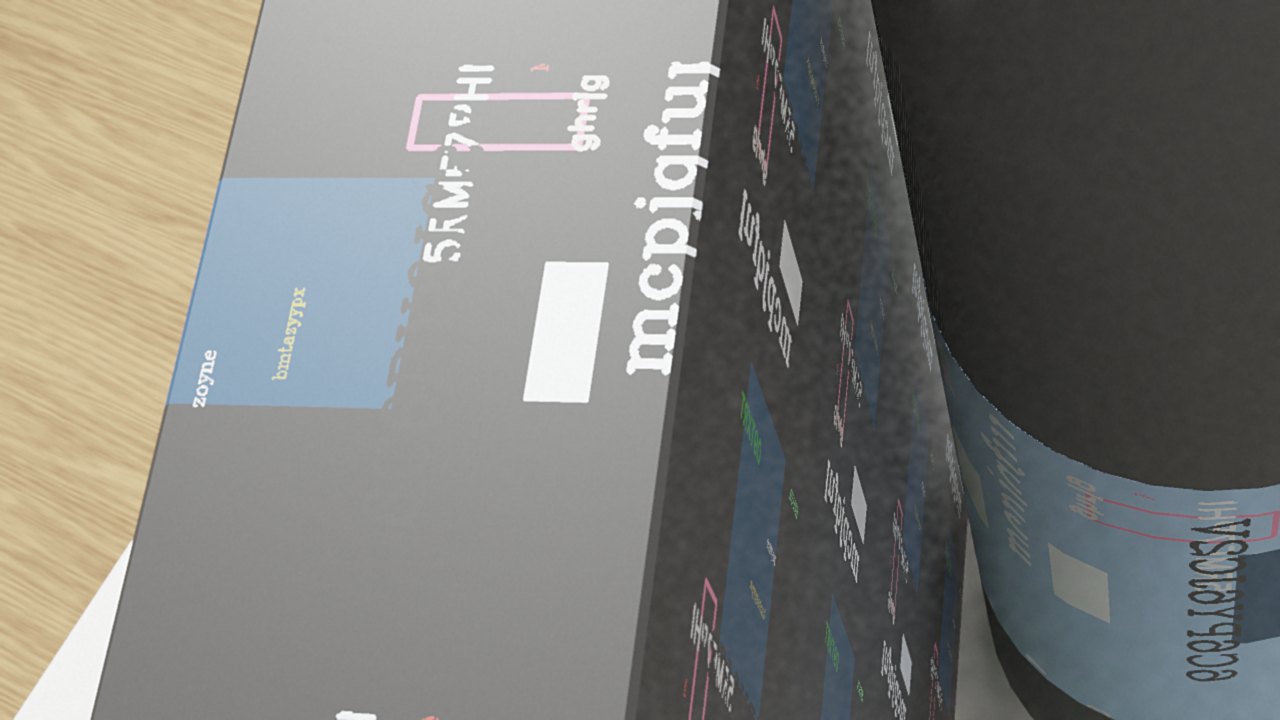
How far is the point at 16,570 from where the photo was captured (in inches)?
55.63

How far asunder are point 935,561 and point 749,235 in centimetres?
20.3

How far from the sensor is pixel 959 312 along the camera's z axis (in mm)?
323

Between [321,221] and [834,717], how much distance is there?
0.395 feet

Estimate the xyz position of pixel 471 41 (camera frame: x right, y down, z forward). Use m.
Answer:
(-0.017, -0.033, 0.234)

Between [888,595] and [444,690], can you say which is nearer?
[444,690]

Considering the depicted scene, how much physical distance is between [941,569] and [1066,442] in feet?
0.40

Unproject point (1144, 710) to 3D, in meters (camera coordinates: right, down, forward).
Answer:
(0.094, 0.065, 0.420)

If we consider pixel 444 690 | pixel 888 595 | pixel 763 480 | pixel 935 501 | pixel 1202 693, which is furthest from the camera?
pixel 935 501

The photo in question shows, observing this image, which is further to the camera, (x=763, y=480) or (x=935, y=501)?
(x=935, y=501)

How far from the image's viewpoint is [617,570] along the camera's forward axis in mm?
203

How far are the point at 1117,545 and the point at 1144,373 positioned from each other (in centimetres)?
6.3

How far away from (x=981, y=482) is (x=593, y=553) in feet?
0.61

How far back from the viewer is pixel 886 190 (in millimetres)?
354

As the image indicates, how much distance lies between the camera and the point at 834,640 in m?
0.31

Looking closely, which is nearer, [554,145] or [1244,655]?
[554,145]

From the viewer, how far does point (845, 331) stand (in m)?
0.31

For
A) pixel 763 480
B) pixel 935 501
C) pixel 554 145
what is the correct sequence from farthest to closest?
1. pixel 935 501
2. pixel 763 480
3. pixel 554 145

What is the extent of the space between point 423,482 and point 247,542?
0.02m

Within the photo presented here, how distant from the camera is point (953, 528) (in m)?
0.47

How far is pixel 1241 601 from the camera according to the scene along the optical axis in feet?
1.20

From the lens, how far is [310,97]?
23.5 cm

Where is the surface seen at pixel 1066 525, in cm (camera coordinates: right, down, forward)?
(6.8, 2.6, 35.7)
